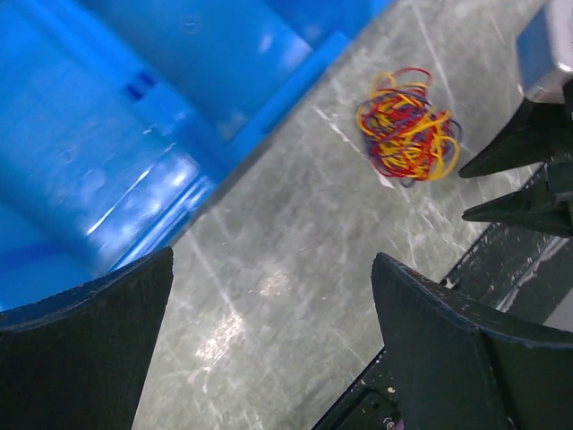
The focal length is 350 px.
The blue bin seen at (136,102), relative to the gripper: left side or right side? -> left
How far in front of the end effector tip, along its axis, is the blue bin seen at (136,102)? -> 9.1 centimeters
